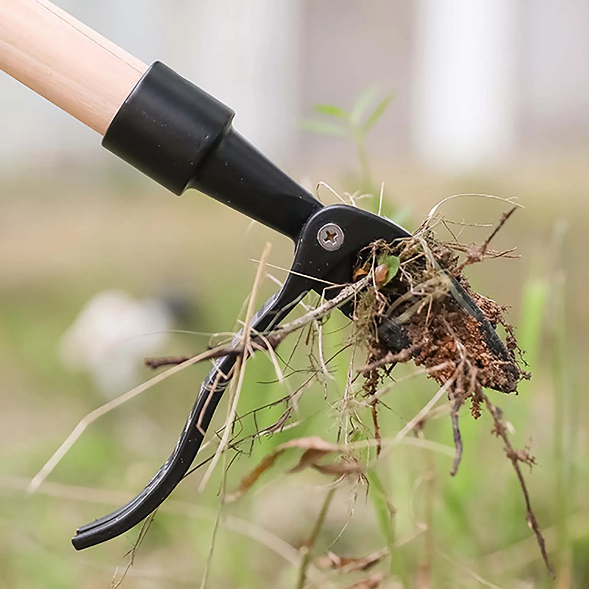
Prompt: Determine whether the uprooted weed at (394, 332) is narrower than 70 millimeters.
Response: no

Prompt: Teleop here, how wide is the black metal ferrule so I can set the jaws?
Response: 34 millimeters

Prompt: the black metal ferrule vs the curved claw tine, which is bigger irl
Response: the curved claw tine

